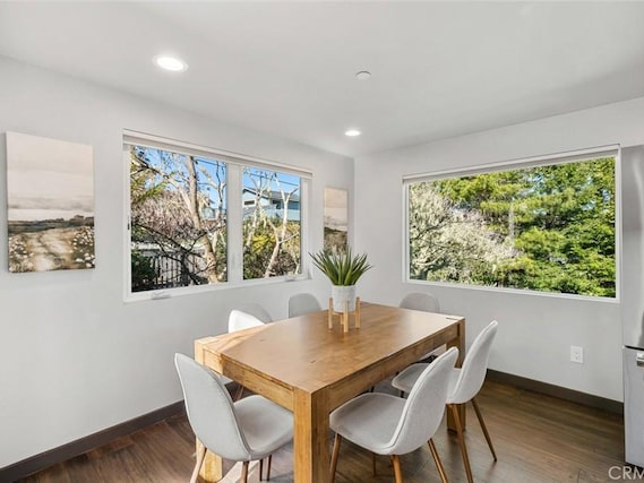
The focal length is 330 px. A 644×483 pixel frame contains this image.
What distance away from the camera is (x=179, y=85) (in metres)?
2.25

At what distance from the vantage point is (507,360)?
3.04 metres

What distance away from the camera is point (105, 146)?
7.55ft

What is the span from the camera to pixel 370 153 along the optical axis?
159 inches

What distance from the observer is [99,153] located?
2.27 meters

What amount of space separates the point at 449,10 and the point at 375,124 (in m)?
1.52

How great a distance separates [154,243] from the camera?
2.65 meters

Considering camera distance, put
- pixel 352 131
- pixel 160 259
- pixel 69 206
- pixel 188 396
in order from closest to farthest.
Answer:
pixel 188 396 < pixel 69 206 < pixel 160 259 < pixel 352 131

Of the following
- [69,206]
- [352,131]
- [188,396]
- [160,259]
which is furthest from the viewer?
[352,131]

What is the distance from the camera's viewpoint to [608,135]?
2507 mm

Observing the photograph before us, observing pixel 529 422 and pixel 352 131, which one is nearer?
pixel 529 422

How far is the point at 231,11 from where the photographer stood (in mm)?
1508

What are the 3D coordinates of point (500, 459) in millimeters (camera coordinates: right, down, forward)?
(1102, 1342, 1993)

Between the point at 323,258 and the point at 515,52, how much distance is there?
64.5 inches

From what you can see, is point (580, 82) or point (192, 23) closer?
point (192, 23)

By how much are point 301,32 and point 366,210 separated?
2.68 m

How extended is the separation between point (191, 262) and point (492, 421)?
105 inches

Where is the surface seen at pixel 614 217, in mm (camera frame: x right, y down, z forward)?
(2318, -188, 2535)

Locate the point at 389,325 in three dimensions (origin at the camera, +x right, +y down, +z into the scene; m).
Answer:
(0.46, 0.56, 2.20)

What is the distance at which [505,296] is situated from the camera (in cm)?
305

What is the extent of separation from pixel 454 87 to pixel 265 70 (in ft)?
4.14

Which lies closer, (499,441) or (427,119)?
(499,441)

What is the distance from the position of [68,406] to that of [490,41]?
3257 mm
